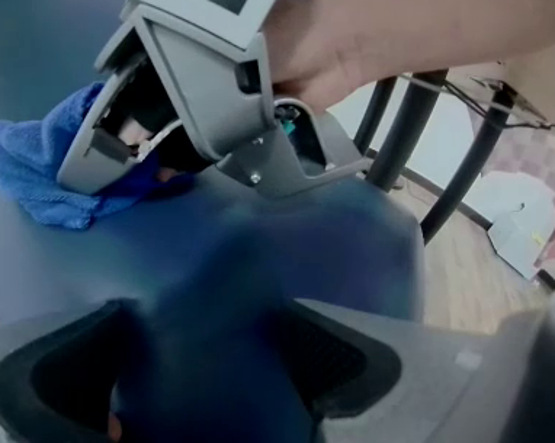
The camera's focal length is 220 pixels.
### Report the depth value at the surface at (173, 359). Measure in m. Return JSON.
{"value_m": 0.085}

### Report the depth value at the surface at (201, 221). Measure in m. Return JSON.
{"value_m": 0.148}

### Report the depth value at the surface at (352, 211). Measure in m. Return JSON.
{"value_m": 0.226}

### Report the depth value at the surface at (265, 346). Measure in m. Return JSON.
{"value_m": 0.107}

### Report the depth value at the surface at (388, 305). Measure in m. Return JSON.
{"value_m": 0.157}

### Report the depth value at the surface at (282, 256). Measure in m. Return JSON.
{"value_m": 0.154}

